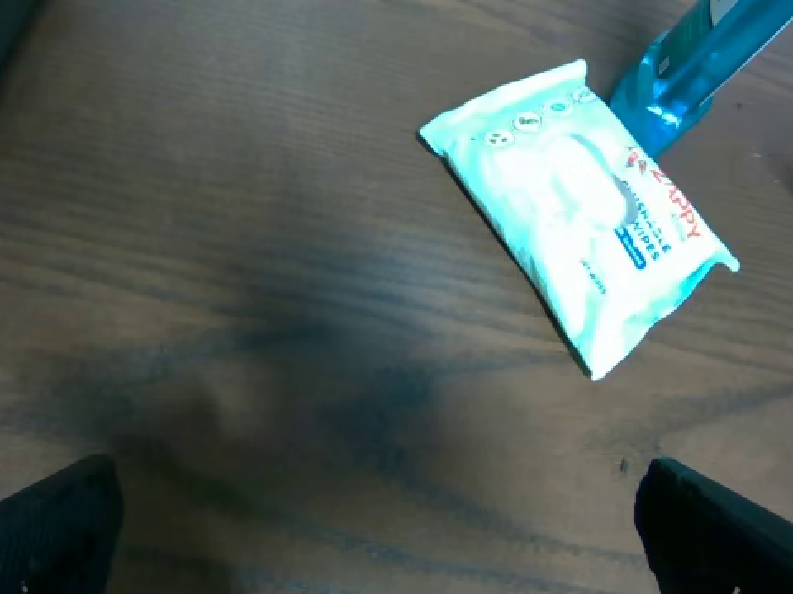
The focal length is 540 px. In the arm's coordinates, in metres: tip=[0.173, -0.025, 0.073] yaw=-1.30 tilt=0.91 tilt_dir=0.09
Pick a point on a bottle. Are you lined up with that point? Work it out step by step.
Bottle: at (726, 30)
Spot straight below the gripper: (310, 512)
Error right in the picture ≈ 0.146 m
Error up in the picture ≈ 0.179 m
Picture right, in the arm's axes = (cos(yaw), sin(yaw)) = (cos(-1.30), sin(-1.30)) = (0.267, -0.964)
Picture up, in the arm's axes = (-sin(yaw), cos(yaw)) = (0.964, 0.267)
Move = error right × picture right + error up × picture up = 0.146 × (0.267, -0.964) + 0.179 × (0.964, 0.267) = (0.212, -0.093) m
Target = tip + move = (0.173, -0.025) + (0.212, -0.093) = (0.385, -0.118) m
Length of the move = √(0.212² + (-0.093)²) = 0.232 m
Lined up (within 0.02 m)? 0.232 ≥ 0.02, so no
